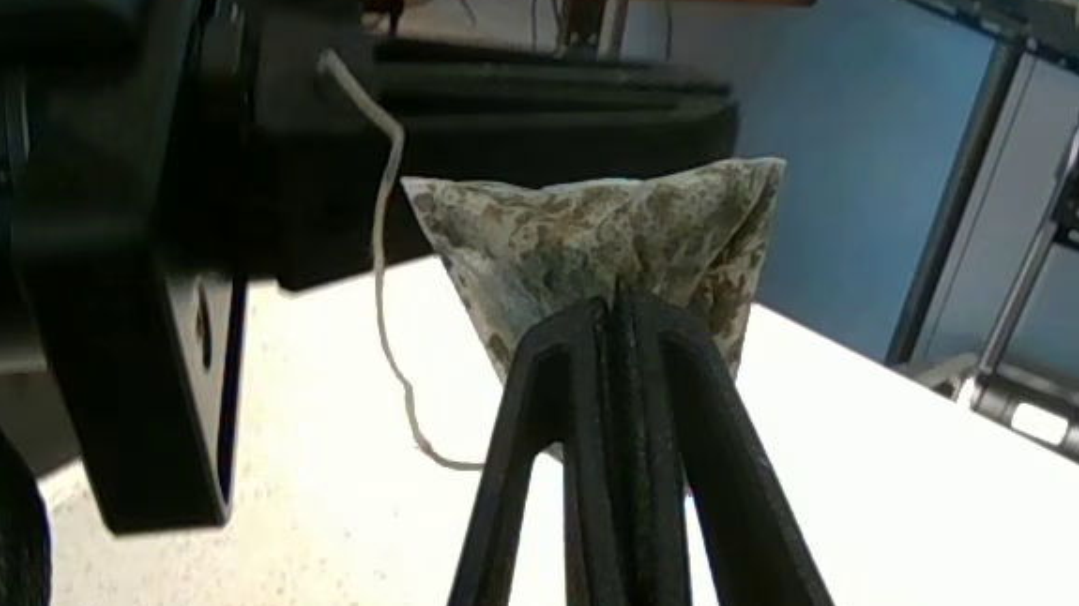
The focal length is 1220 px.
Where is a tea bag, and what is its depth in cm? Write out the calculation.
Position in the image: (603, 244)
Endpoints: (449, 279), (765, 260)
Span in the image = sqrt((765 - 449)**2 + (279 - 260)**2) = 317 px
Actual span ~ 3.7 cm
Distance from the camera = focal length * actual span / span in the image = 1220 * 3.7 / 317 = 14.2 cm
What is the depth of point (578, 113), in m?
0.192
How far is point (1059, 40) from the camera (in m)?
1.337
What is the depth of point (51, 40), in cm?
16.7
